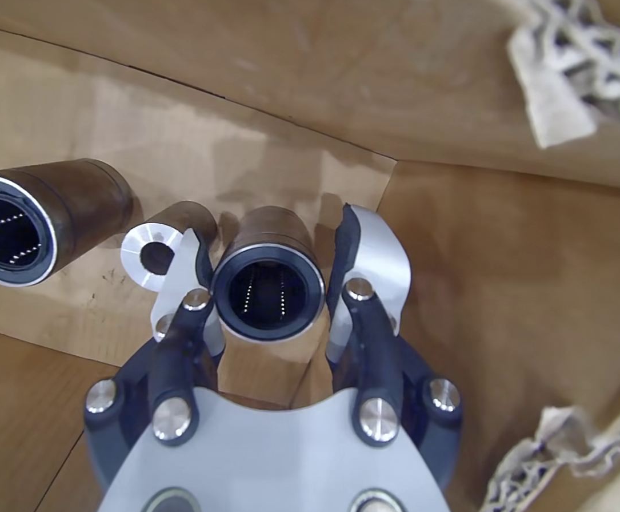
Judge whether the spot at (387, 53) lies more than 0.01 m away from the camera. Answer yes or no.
yes
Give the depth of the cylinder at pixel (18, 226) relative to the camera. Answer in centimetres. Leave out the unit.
11.8
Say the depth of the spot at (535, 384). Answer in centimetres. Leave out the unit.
7.0
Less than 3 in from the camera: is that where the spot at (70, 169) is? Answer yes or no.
no
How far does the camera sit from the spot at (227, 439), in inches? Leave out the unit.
2.2
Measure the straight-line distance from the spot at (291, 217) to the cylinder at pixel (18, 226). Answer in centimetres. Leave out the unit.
13.9
